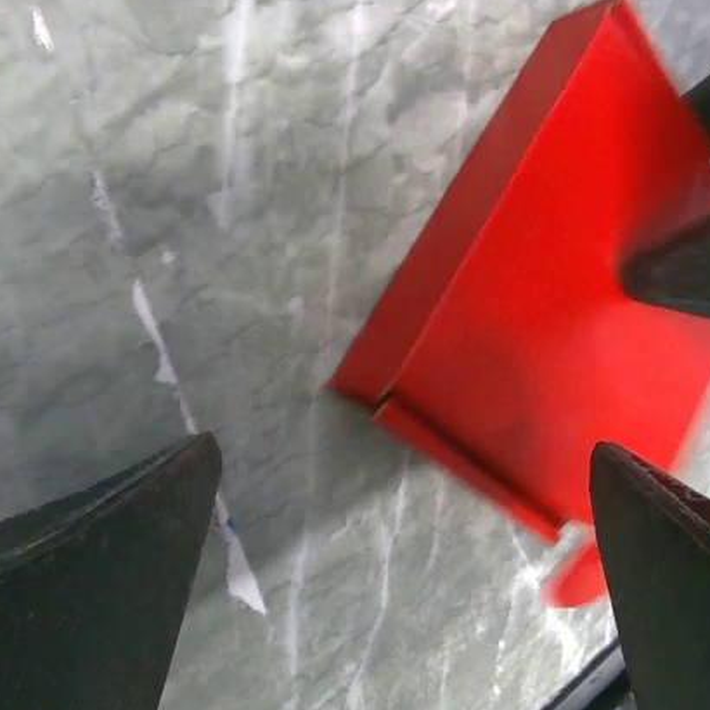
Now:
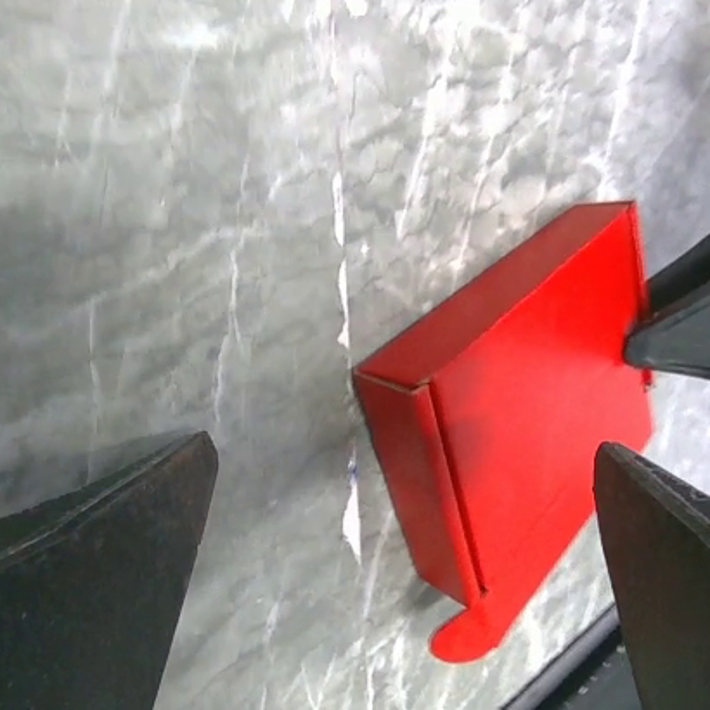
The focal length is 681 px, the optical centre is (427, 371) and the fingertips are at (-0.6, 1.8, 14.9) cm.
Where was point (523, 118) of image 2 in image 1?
[407, 16]
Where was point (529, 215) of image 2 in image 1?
[446, 146]
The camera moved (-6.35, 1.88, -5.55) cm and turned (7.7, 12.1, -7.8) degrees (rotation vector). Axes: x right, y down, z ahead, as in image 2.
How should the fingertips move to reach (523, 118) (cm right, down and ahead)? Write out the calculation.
Match in image 1: (407, 16)
Lens distortion: small
Corrected for the turn = (407, 16) rotated by (-7.7, -12.1, 7.8) degrees = (307, 110)
Parallax in x = 307 - 523 = -216 px
Pixels from centre = 307 - 427 = -120 px
Depth = (focal length * move right - pixels from centre * move ahead) / parallax = (681 * (-6.35) - (-120) * (-5.55)) / (-216) = (-4324.35 - 666) / (-216) = -4990.35 / (-216) = 23.1 cm
Right of the camera = (x - centre x) * depth / focal length = (523 - 427) * 23.1 / 681 = 3.3 cm
Down from the camera = (y - centre y) * depth / focal length = (118 - 371) * 23.1 / 681 = -8.6 cm
Offset = (right, down, depth) - fingertips = (3.3, -8.6, 23.1) - (-0.6, 1.8, 14.9) = (3.9, -10.4, 8.2) cm
Would the fingertips close on that exact spot? no
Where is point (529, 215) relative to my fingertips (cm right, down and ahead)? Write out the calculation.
Match in image 1: (446, 146)
Lens distortion: small
Corrected for the turn = (446, 146) rotated by (-7.7, -12.1, 7.8) degrees = (327, 237)
Parallax in x = 327 - 529 = -202 px
Pixels from centre = 327 - 427 = -100 px
Depth = (focal length * move right - pixels from centre * move ahead) / parallax = (681 * (-6.35) - (-100) * (-5.55)) / (-202) = (-4324.35 - 555) / (-202) = -4879.35 / (-202) = 24.2 cm
Right of the camera = (x - centre x) * depth / focal length = (529 - 427) * 24.2 / 681 = 3.6 cm
Down from the camera = (y - centre y) * depth / focal length = (215 - 371) * 24.2 / 681 = -5.5 cm
Offset = (right, down, depth) - fingertips = (3.6, -5.5, 24.2) - (-0.6, 1.8, 14.9) = (4.2, -7.3, 9.3) cm
Would the fingertips close on that exact spot? no
